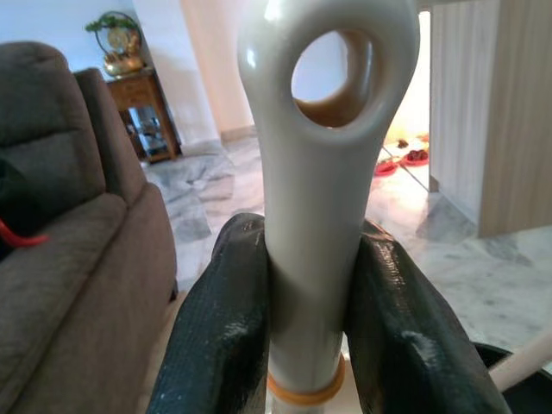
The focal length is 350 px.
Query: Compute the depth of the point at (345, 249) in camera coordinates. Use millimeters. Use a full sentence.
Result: Measured from the camera, the point at (345, 249) is 69 millimeters away.
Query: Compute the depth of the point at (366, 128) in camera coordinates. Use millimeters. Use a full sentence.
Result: Measured from the camera, the point at (366, 128) is 60 millimeters away.
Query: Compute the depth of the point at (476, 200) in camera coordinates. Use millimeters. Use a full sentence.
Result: Measured from the camera, the point at (476, 200) is 1234 millimeters away.
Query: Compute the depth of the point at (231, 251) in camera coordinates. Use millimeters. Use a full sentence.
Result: Measured from the camera, the point at (231, 251) is 71 millimeters away.
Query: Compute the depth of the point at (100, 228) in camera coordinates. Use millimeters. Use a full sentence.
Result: Measured from the camera, the point at (100, 228) is 840 millimeters away.
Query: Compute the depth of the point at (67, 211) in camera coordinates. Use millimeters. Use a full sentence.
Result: Measured from the camera, the point at (67, 211) is 862 millimeters away.
